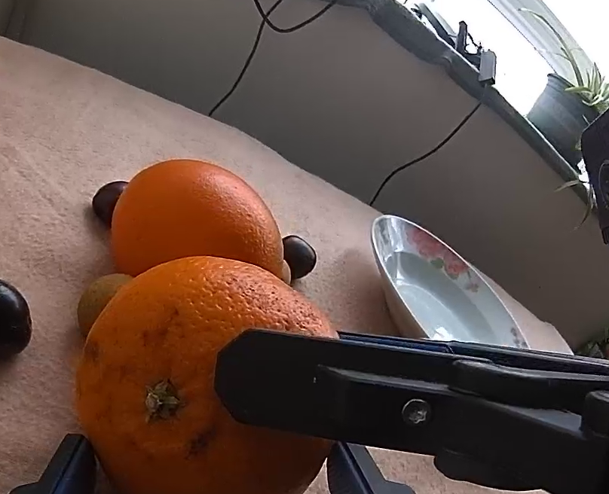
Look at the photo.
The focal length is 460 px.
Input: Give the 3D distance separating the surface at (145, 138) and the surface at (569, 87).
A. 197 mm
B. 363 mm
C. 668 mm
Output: C
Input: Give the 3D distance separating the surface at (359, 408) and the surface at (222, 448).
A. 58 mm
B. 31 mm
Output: B
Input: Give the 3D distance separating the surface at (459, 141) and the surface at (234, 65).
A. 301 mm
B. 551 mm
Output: A
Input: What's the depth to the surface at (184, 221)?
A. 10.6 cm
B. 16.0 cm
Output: B
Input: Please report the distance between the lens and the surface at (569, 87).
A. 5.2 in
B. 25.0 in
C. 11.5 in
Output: B
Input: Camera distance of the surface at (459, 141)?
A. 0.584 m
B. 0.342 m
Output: A
